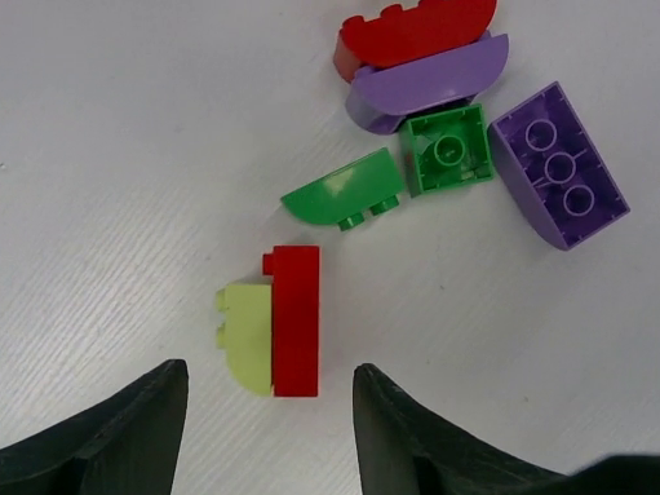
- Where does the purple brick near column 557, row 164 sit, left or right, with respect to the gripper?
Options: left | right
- right
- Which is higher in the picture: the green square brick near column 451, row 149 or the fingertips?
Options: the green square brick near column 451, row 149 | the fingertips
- the green square brick near column 451, row 149
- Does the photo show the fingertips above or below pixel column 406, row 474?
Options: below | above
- above
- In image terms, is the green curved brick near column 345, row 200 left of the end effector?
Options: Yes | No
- No
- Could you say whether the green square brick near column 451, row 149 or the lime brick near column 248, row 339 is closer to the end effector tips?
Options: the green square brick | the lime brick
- the lime brick
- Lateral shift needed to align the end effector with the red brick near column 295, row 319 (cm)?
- Right 0.9 centimetres.
